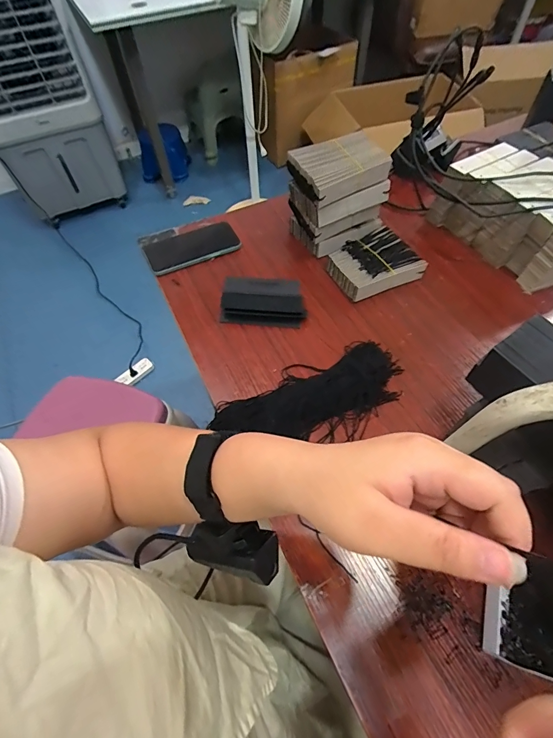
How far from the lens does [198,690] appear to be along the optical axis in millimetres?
207

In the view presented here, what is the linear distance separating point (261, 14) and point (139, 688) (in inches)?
66.71

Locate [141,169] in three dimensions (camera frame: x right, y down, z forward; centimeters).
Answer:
(-82.4, -121.5, 225.5)

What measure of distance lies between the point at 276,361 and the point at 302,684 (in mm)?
388

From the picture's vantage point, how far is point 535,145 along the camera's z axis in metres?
0.69

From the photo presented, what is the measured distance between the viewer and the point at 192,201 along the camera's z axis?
193.1 centimetres

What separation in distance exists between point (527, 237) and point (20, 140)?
6.470 ft

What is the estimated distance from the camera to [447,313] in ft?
1.90

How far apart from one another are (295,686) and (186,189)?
2.13 metres

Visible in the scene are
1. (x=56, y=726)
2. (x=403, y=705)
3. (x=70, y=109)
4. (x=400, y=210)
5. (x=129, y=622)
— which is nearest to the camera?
(x=56, y=726)

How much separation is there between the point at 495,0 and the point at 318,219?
7.630ft

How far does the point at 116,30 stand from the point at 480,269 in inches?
63.14

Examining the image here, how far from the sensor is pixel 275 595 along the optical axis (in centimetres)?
50.1

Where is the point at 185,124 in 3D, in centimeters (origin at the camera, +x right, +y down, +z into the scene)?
(-51.3, -138.1, 208.6)

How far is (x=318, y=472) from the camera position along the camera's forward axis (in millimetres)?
202

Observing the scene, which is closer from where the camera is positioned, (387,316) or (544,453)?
(544,453)

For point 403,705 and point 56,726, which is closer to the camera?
point 56,726

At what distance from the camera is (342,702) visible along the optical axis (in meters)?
0.46

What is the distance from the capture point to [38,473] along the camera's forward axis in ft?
0.85

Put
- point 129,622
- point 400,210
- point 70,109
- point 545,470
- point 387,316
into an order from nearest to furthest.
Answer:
point 129,622 → point 545,470 → point 387,316 → point 400,210 → point 70,109

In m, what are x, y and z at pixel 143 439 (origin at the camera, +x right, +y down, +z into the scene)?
(-0.110, 0.058, 0.305)

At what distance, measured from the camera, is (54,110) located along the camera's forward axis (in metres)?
1.55
